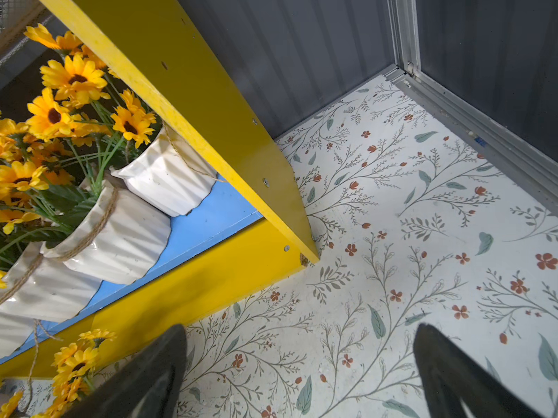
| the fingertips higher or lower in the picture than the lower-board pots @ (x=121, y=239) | lower |
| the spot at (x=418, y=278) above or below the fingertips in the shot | above |
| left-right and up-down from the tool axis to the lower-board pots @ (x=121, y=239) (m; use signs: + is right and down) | (-0.189, 0.050) |
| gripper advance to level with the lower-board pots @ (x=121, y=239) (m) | 0.137 |
